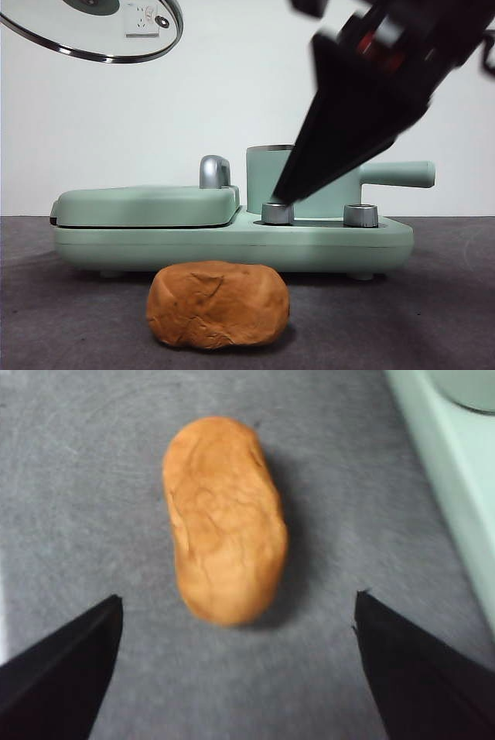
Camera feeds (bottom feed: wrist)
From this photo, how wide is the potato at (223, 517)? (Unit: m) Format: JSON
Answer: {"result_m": 0.046}
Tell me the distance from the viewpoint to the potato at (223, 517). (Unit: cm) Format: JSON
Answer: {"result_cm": 18.0}
